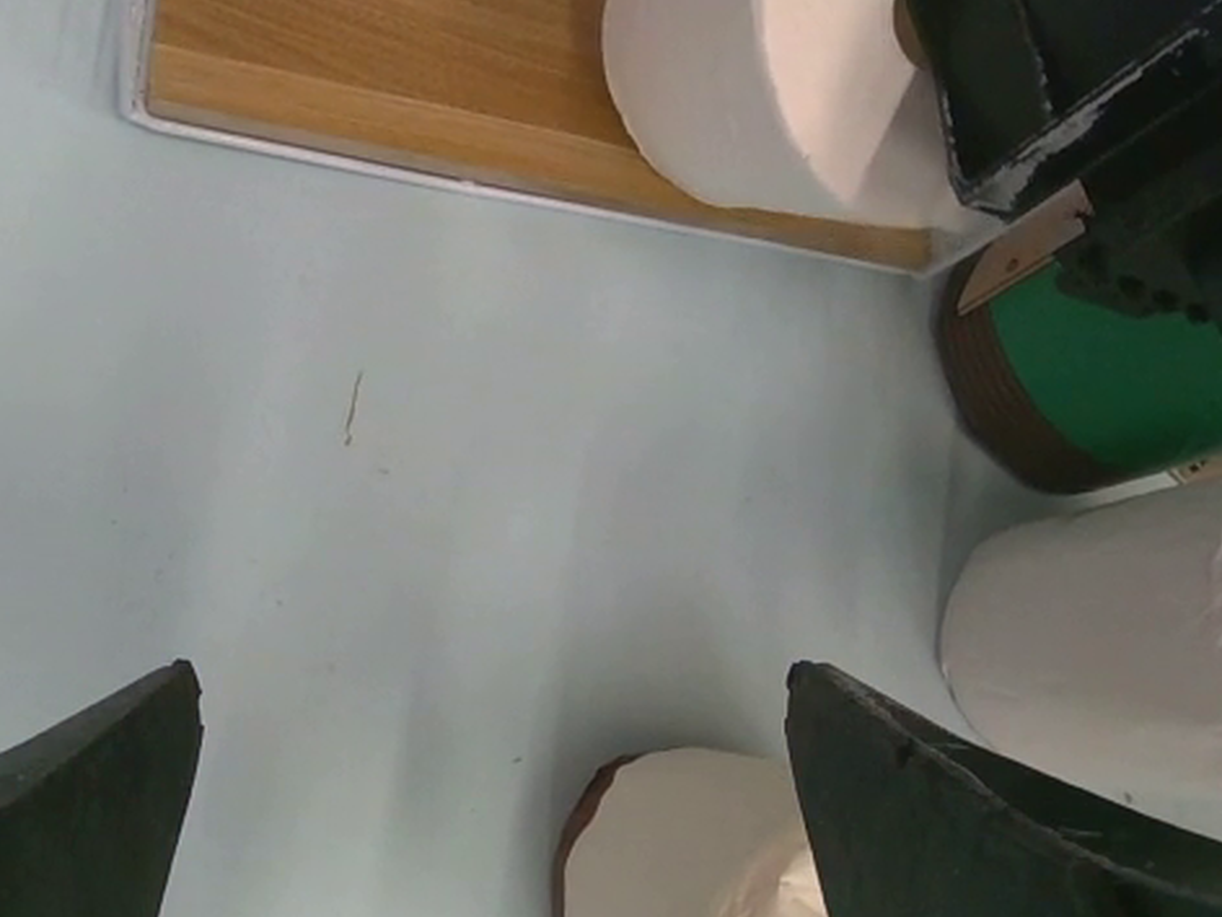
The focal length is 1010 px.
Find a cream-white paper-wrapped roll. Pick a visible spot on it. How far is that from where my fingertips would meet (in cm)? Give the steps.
Where the fingertips would meet: at (488, 677), depth ≈ 14.9 cm
Cream-white paper-wrapped roll: at (1132, 638), depth ≈ 30.6 cm
Ahead = object depth - fingertip depth = 30.6 - 14.9 = 15.7 cm
Right of the fingertips ≈ 19.5 cm
Down from the fingertips ≈ 0.7 cm
Total distance = √(ahead² + right² + down²) = √(15.7² + 19.5² + 0.7²) = 25.0 cm
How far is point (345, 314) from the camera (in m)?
0.324
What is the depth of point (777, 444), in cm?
36.9
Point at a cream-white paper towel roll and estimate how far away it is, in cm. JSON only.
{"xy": [765, 84], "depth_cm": 26.9}
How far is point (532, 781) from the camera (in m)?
0.321
